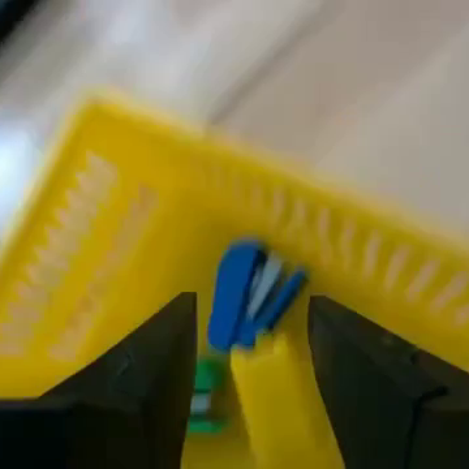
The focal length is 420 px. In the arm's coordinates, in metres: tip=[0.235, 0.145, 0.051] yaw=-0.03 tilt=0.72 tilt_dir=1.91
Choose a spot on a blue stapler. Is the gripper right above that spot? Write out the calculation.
Blue stapler: pixel (240, 296)
Where the gripper would land: (279, 327)
Offset right in the image: about -0.011 m
Offset up in the image: about 0.011 m
Image right, in the arm's axes = (cos(yaw), sin(yaw)) = (cos(-0.03), sin(-0.03)) = (1.000, -0.030)
Image up, in the arm's axes = (-sin(yaw), cos(yaw)) = (0.030, 1.000)
Move = offset right * image right + offset up * image up = -0.011 * (1.000, -0.030) + 0.011 * (0.030, 1.000) = (-0.011, 0.011) m
New position = tip + move = (0.235, 0.145) + (-0.011, 0.011) = (0.224, 0.156) m
Distance to move = sqrt((-0.011)^2 + 0.011^2) = 0.016 m
Lined up (within 0.02 m)? 0.016 < 0.02, so yes
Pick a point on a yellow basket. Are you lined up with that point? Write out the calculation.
Yellow basket: pixel (69, 262)
Where the gripper would land: (279, 327)
Offset right in the image: about -0.079 m
Offset up in the image: about 0.027 m
Image right, in the arm's axes = (cos(yaw), sin(yaw)) = (cos(-0.03), sin(-0.03)) = (1.000, -0.030)
Image up, in the arm's axes = (-sin(yaw), cos(yaw)) = (0.030, 1.000)
Move = offset right * image right + offset up * image up = -0.079 * (1.000, -0.030) + 0.027 * (0.030, 1.000) = (-0.078, 0.029) m
New position = tip + move = (0.235, 0.145) + (-0.078, 0.029) = (0.157, 0.174) m
Distance to move = sqrt((-0.078)^2 + 0.029^2) = 0.083 m
Lined up (within 0.02 m)? 0.083 >= 0.02, so no
